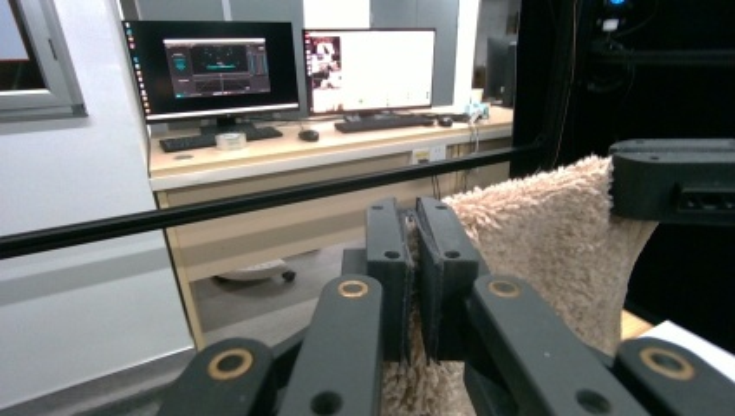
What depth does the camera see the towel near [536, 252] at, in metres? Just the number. 0.150
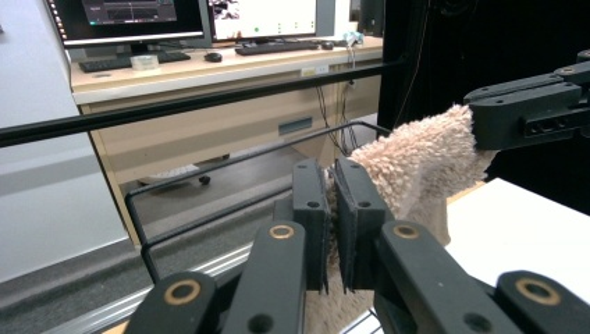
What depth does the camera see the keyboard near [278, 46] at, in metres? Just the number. 1.619
